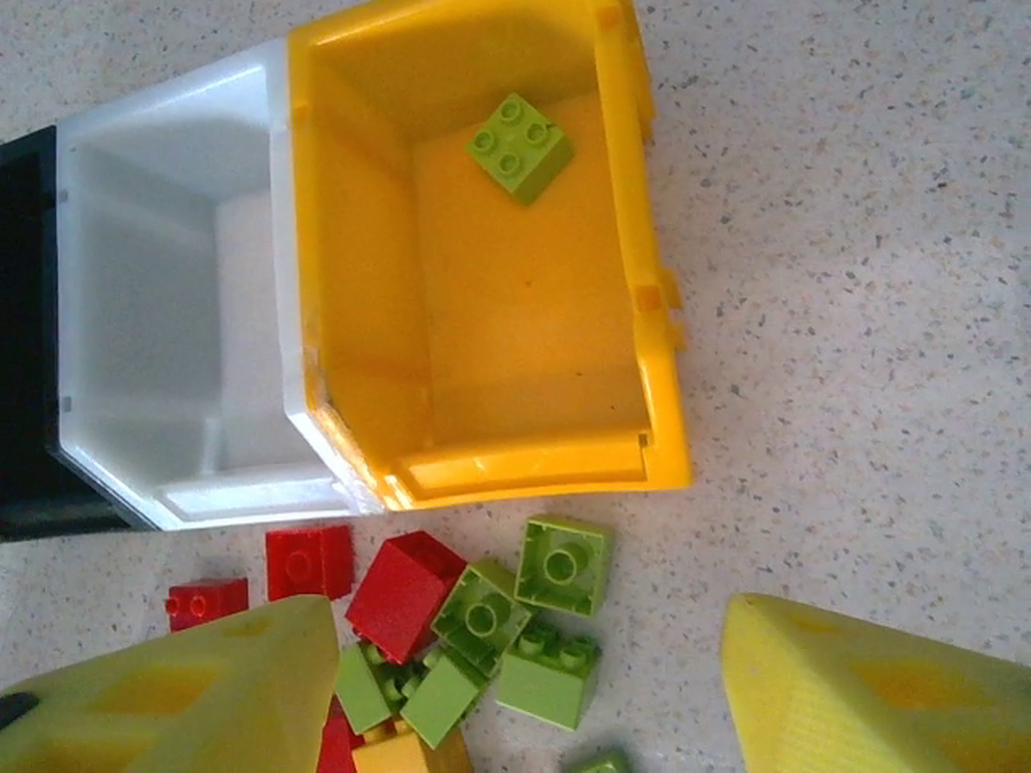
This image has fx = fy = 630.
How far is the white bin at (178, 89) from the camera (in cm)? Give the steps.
Actual size ≈ 18.5 cm
Edge pixels: (142, 90), (229, 524)
Size in pixels = √((229 − 142)² + (524 − 90)²) = 443 px
Distance from the camera = focal length × actual size ÷ size in pixels = 630 × 18.5 ÷ 443 = 26.3 cm
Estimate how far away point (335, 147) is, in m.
0.234
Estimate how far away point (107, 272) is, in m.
0.270
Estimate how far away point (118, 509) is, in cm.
28.3
